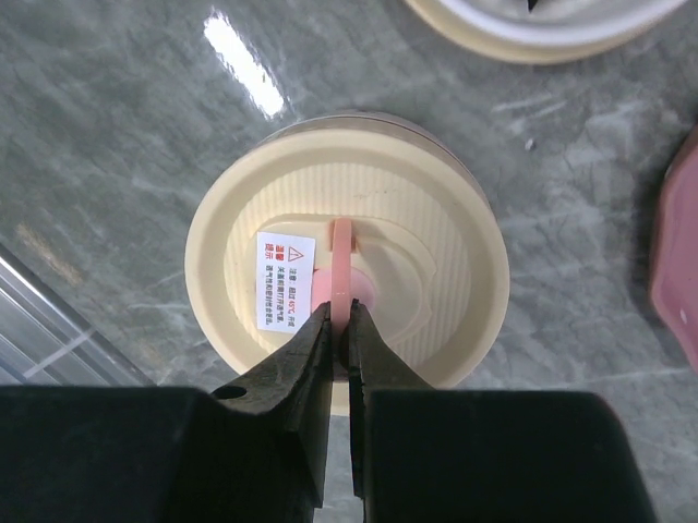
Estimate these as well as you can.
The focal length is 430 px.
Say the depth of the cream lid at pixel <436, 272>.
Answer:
The depth is 14.7 centimetres.
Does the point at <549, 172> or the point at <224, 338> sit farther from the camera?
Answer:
My answer is the point at <549, 172>.
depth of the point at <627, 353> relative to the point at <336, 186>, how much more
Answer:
It's 9.1 centimetres deeper.
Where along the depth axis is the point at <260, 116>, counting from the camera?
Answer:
Estimated at 19.3 centimetres.
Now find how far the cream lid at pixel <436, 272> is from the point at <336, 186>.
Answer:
Approximately 4.5 centimetres.
